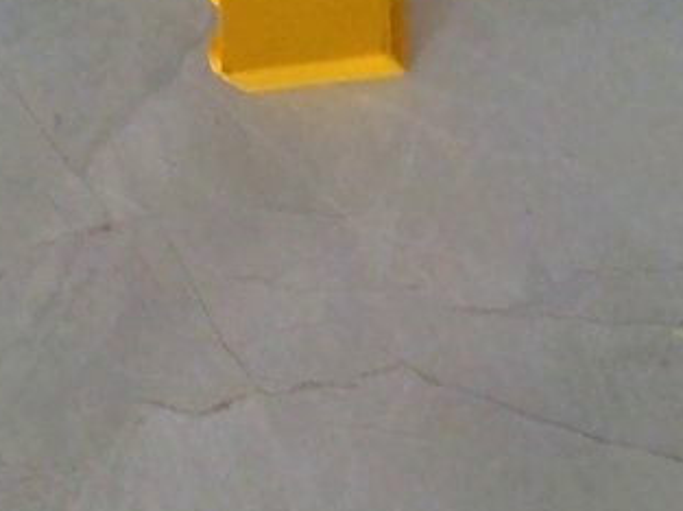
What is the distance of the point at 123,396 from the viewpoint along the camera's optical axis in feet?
0.696

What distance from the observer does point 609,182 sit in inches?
7.07

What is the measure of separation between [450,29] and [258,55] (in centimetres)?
4.2

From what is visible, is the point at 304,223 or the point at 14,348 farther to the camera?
the point at 14,348

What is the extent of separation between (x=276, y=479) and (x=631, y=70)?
0.386 ft

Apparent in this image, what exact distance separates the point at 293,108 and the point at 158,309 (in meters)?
0.059

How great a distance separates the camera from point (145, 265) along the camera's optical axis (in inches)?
8.33

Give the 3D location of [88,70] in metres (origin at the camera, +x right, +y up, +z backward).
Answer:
(-0.065, 0.047, -0.218)

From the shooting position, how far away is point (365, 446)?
0.193 meters

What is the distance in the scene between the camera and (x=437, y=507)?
0.187 m

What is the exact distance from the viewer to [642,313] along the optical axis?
0.579 feet

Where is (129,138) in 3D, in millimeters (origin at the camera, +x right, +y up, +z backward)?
(-53, 29, -214)

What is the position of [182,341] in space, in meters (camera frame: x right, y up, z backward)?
(-0.039, -0.021, -0.208)

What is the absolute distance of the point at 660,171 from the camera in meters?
0.177

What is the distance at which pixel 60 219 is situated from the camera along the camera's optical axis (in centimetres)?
22.0

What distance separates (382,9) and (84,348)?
0.111 metres

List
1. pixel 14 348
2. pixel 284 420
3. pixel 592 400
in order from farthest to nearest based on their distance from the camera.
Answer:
1. pixel 14 348
2. pixel 284 420
3. pixel 592 400

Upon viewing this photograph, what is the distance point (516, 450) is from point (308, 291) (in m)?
0.058

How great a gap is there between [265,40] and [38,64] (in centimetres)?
7.2

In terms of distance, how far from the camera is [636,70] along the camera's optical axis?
17.9 centimetres

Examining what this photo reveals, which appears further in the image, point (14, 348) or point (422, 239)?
point (14, 348)

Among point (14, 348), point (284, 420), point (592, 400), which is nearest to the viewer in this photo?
point (592, 400)

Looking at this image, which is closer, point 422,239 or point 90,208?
point 422,239
